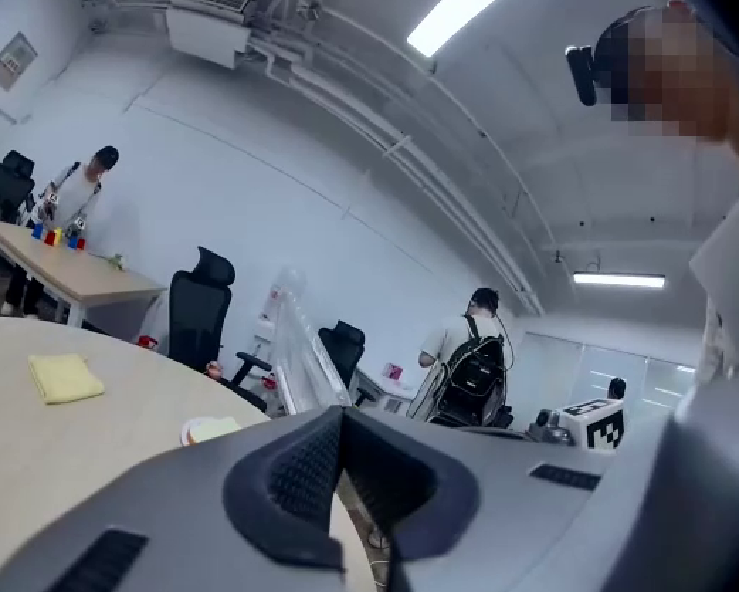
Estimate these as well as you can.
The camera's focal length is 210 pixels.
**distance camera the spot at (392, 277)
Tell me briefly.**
In this image, the depth of the spot at (392, 277) is roughly 2289 mm.

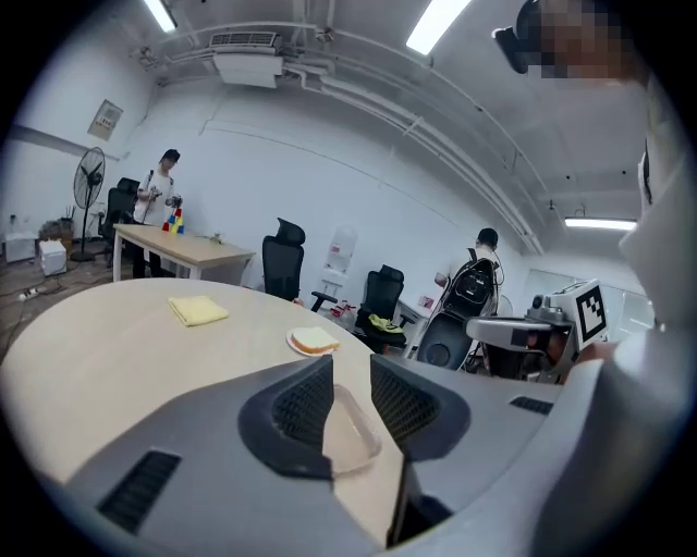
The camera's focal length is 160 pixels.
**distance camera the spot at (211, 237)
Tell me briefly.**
In this image, the depth of the spot at (211, 237) is roughly 1364 mm.

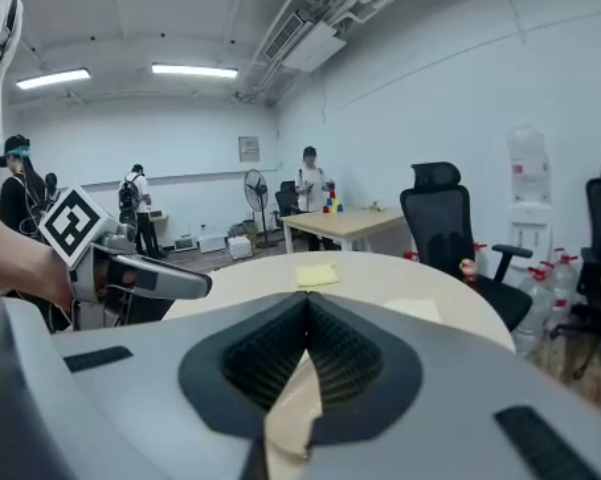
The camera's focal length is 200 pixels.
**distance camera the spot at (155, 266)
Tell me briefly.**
In this image, the depth of the spot at (155, 266) is roughly 191 mm.

